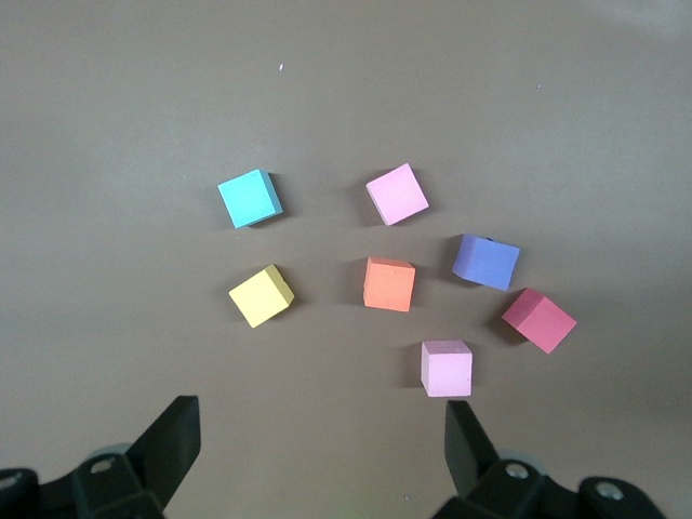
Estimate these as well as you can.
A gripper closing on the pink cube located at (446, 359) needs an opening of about 2.7 inches.
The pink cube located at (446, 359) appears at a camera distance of 22.8 inches.
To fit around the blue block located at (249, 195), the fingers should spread 2.6 inches.
